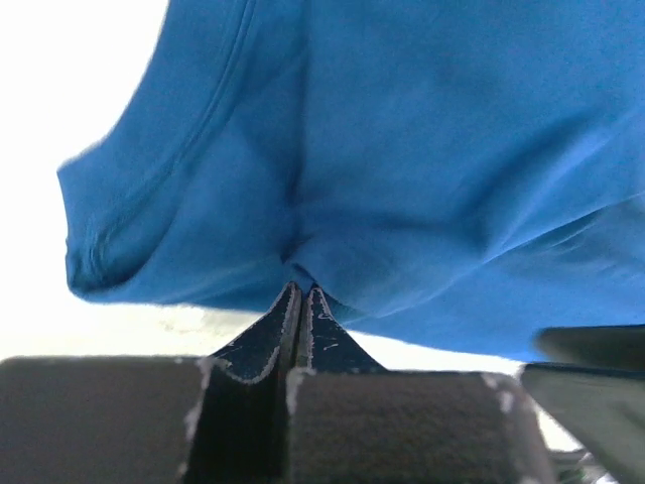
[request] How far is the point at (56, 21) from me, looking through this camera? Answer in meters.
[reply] 0.121m
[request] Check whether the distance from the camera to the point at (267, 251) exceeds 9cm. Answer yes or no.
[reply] yes
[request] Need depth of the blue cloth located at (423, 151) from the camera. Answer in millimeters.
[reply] 172mm
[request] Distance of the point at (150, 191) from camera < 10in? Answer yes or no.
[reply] yes
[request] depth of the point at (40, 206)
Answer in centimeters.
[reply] 14.9cm
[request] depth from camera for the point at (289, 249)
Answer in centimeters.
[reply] 17.6cm
